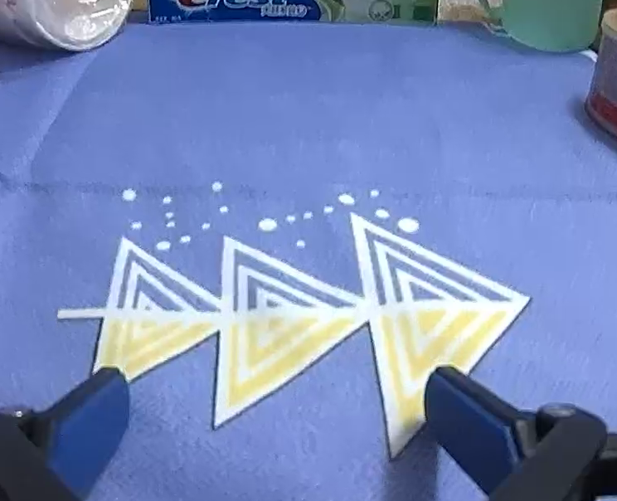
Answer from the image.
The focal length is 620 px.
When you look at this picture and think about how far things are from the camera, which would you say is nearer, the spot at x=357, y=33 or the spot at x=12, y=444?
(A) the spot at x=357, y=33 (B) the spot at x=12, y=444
B

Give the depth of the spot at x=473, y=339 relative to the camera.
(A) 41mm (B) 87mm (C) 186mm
C

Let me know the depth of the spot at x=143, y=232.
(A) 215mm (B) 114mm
A

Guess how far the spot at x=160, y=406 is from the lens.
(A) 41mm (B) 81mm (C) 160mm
C

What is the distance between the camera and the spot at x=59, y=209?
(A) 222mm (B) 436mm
A

